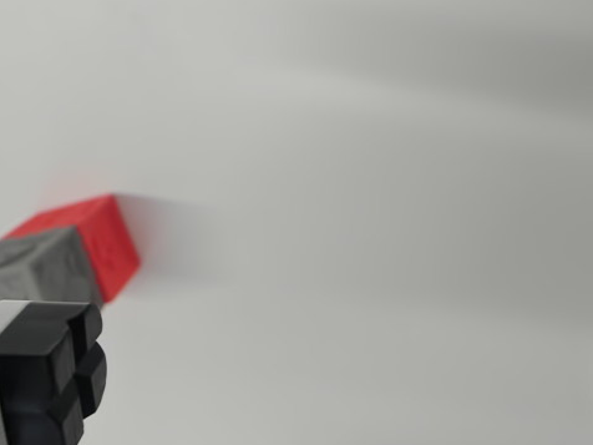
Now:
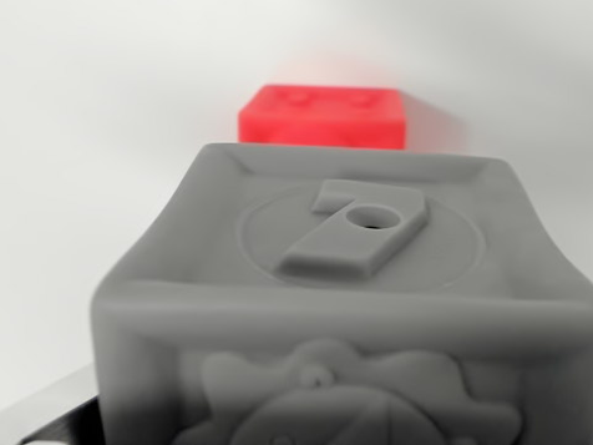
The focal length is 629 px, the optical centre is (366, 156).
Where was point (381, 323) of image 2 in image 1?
out of view
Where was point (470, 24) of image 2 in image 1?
[136, 144]
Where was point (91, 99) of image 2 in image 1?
out of view
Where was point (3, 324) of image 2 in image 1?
out of view
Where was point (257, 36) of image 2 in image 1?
[20, 189]
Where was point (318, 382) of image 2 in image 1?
out of view
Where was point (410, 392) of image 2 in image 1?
out of view
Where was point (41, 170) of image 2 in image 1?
out of view
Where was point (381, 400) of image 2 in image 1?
out of view
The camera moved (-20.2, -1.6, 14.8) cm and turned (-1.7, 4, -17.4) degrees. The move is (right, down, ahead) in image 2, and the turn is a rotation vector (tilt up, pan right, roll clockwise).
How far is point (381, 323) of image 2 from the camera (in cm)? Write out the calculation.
Same point in image 1: out of view, so can't triangulate
Depth ≈ 6.8 cm
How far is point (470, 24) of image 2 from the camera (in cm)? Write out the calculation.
Same point in image 1: (136, 144)
Lens distortion: small
Without the rotation = (136, 144) rotated by (1.7, -4, 17.4) degrees = (102, 48)
Disparity in x = 102 − 470 = -368 px
Pixels from centre = 102 − 366 = -264 px
Depth = (focal length × move right − pixels from centre × move ahead) ÷ disparity = (629 × (-20.2) − (-264) × 14.8) ÷ (-368) = (-12705.8 − (-3907.2)) ÷ (-368) = -8798.6 ÷ (-368) = 23.9 cm
